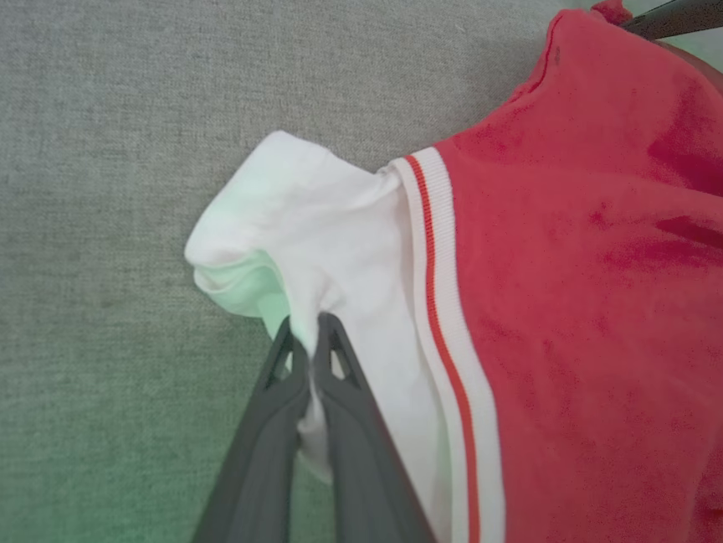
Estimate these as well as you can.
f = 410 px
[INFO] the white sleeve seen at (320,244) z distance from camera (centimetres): 12.3
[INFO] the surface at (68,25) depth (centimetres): 12.0
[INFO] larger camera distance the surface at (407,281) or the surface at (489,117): surface at (489,117)
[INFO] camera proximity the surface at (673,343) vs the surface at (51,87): surface at (51,87)
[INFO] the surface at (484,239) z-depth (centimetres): 14.9
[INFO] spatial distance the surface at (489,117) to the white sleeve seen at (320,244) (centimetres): 9.0
